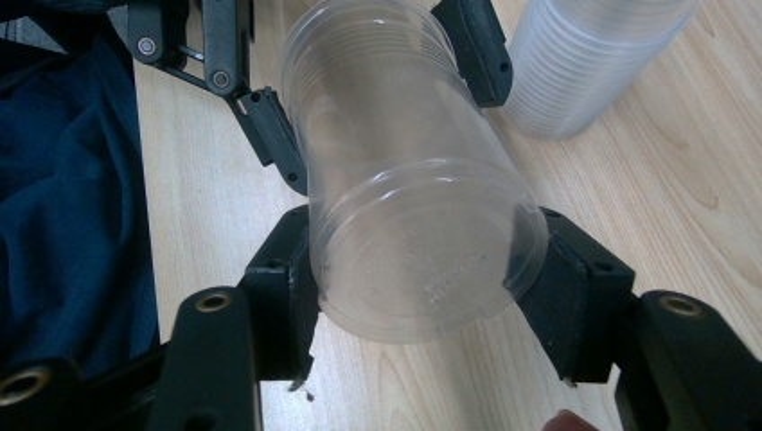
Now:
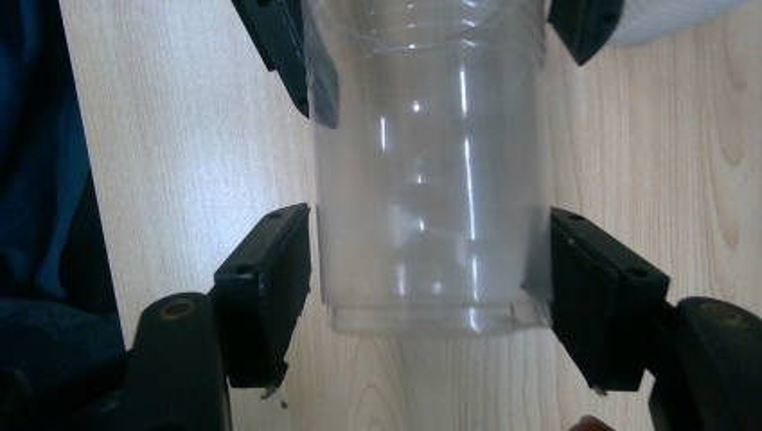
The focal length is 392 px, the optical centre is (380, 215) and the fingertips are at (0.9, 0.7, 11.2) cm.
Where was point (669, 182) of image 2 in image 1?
[657, 235]
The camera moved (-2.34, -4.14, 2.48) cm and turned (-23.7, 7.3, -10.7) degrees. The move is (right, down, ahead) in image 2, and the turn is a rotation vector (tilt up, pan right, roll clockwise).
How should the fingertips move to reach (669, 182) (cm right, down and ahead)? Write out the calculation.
In image 1: (657, 235)
Lens distortion: small
Corrected for the turn = (657, 235) rotated by (23.7, -7.3, 10.7) degrees = (603, 119)
Parallax in x = 603 - 669 = -66 px
Pixels from centre = 603 - 380 = 223 px
Depth = (focal length × move right - pixels from centre × move ahead) / parallax = (392 × (-2.34) - 223 × 2.48) / (-66) = (-917.28 - 553.04) / (-66) = -1470.32 / (-66) = 22.3 cm
Right of the camera ≈ 16.6 cm
Down from the camera ≈ -1.9 cm
From the fingertips = (right, down, depth) - fingertips = (16.6, -1.9, 22.3) - (0.9, 0.7, 11.2) = (15.7, -2.6, 11.1) cm
Is that point where the fingertips would close? no
